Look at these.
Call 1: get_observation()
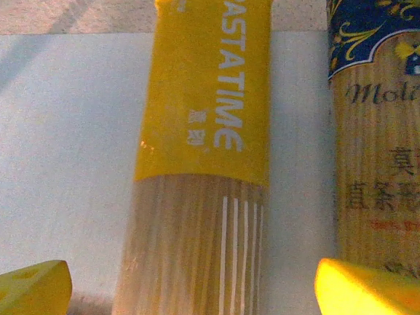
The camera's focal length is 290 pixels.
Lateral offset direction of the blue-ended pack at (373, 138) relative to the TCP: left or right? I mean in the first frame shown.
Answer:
right
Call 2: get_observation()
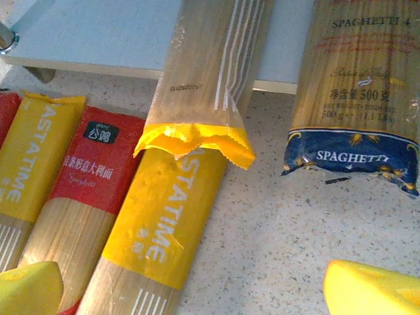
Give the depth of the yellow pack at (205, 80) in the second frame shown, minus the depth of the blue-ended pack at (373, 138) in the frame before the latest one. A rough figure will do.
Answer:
2 inches
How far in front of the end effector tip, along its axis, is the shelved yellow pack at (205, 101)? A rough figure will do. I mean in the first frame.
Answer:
4 inches
